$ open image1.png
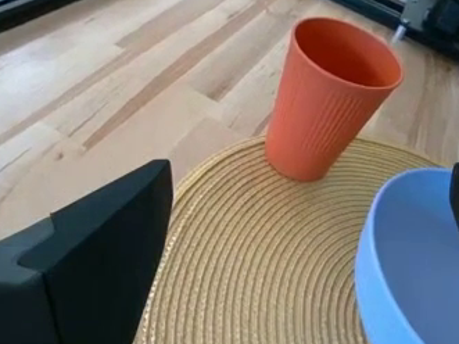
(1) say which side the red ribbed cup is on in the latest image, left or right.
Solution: Right
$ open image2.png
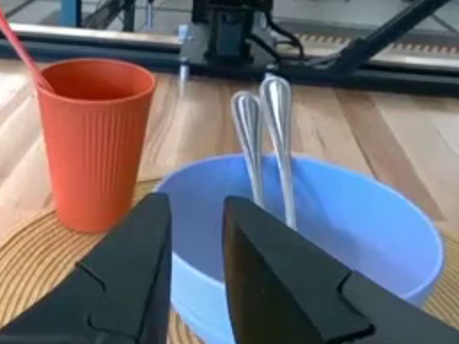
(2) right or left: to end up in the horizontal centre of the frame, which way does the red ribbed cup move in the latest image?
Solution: Right
